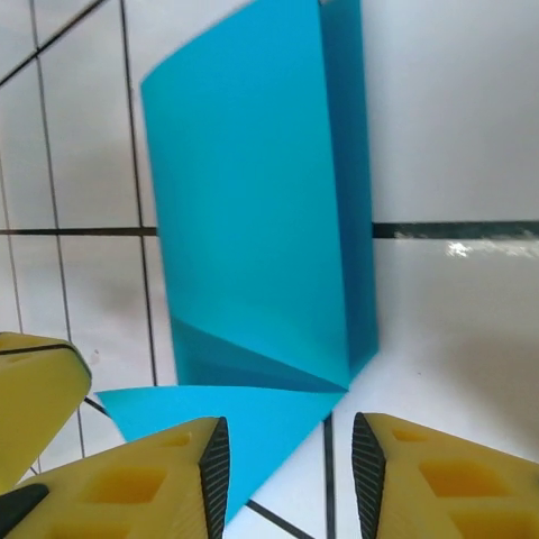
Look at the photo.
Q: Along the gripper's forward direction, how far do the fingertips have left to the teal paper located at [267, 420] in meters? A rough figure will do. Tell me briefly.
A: Estimated 0.04 meters.
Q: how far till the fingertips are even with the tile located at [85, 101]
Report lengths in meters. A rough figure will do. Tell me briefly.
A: Approx. 0.16 meters.
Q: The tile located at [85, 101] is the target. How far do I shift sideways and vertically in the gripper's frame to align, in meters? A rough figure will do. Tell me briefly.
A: Move the gripper 0.10 meters left and 0.05 meters up.
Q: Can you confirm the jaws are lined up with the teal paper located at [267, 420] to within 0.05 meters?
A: yes
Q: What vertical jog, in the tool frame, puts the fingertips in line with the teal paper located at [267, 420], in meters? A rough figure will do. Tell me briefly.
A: Move 0.03 meters down.
